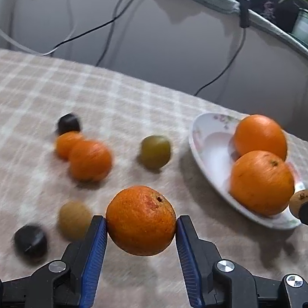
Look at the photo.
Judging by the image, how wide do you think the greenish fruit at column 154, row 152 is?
0.032 metres

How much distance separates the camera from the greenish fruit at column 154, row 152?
0.222 metres

